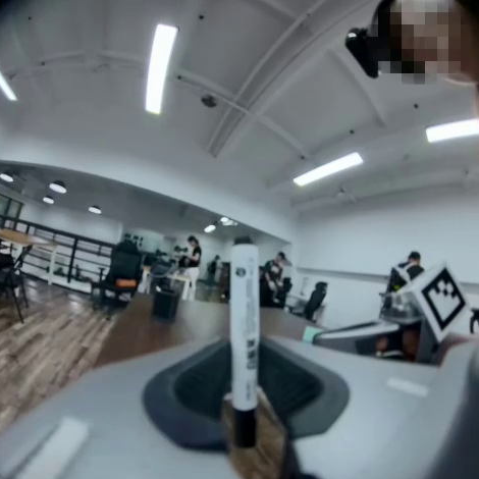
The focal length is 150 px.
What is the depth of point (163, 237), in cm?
574.2
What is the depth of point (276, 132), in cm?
215.4
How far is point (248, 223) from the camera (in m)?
3.377
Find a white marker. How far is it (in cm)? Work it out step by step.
Position in the image: (244, 321)
Endpoints: (231, 342), (258, 342)
Size in the image = 258 - 231 = 27 px
Actual size ≈ 1.8 cm
Distance = focal length * actual size / size in the image = 150 * 1.8 / 27 = 10.0 cm
